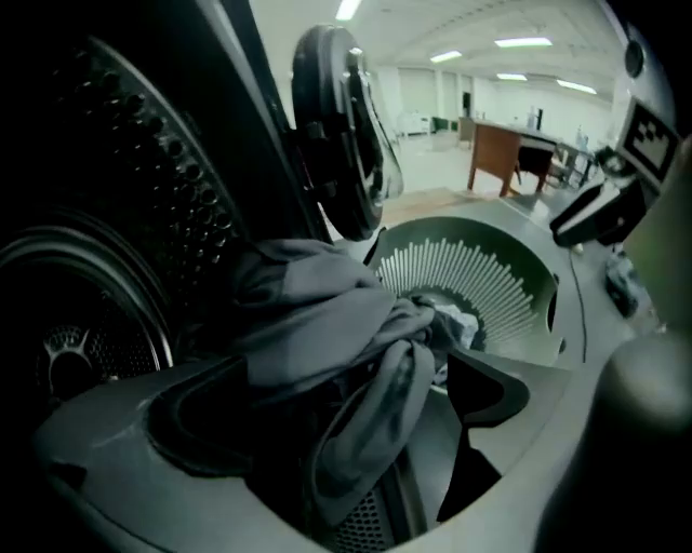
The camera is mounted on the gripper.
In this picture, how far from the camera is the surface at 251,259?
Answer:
139 millimetres
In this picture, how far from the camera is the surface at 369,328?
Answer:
118 millimetres
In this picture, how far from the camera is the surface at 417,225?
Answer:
324 millimetres
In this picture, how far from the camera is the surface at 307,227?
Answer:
171 millimetres
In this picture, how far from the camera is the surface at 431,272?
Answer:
434 millimetres
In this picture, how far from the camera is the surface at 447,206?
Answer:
950 millimetres
